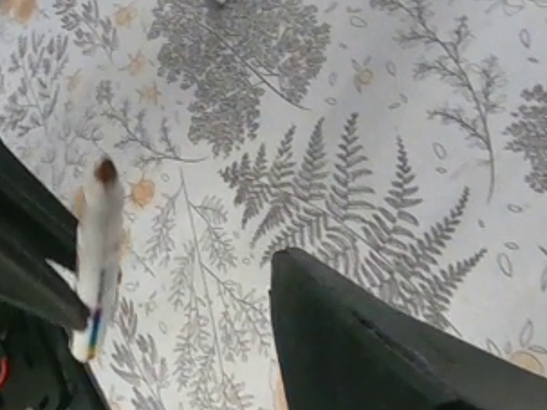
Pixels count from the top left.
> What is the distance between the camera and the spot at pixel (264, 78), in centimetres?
That's 45.3 cm.
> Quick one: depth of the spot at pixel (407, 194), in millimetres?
Roughly 384 mm.
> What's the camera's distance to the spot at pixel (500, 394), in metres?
0.085 m from the camera.
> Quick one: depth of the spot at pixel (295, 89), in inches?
The spot at pixel (295, 89) sits about 17.2 in away.
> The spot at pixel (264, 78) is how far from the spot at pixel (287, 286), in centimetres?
Looks like 32.7 cm.
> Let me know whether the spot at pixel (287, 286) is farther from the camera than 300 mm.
no
